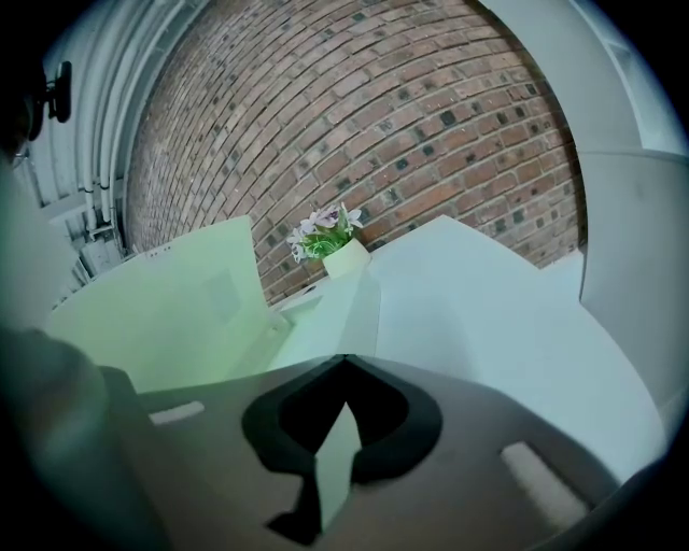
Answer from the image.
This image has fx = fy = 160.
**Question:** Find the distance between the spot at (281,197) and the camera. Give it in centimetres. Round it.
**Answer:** around 51 cm

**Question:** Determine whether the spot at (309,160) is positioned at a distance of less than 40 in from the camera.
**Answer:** yes

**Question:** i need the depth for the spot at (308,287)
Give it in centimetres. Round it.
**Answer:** around 61 cm

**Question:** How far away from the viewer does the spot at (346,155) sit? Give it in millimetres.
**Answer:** around 408 mm

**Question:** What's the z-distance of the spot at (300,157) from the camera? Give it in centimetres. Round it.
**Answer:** around 43 cm

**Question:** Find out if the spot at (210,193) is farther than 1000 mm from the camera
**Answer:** no

